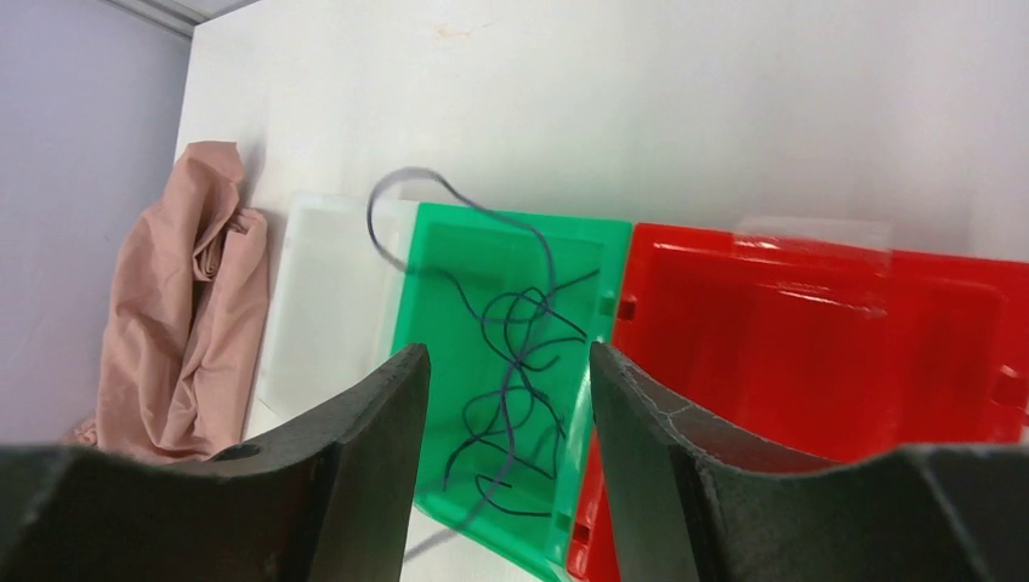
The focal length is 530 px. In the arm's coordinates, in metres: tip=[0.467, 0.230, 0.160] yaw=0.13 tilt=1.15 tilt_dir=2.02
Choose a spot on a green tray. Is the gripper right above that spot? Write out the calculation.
Green tray: at (473, 369)
Where the gripper would land: (671, 362)
Error right in the picture: about -0.113 m
Error up in the picture: about -0.002 m
Picture right, in the arm's axes = (cos(yaw), sin(yaw)) = (cos(0.13), sin(0.13)) = (0.992, 0.130)
Picture up, in the arm's axes = (-sin(yaw), cos(yaw)) = (-0.130, 0.992)
Move = error right * picture right + error up * picture up = -0.113 * (0.992, 0.130) + (-0.002) * (-0.130, 0.992) = (-0.112, -0.017) m
Goal = tip + move = (0.467, 0.230) + (-0.112, -0.017) = (0.355, 0.213) m
Distance to move = sqrt((-0.112)^2 + (-0.017)^2) = 0.113 m
Lined up (within 0.02 m)? 0.113 >= 0.02, so no
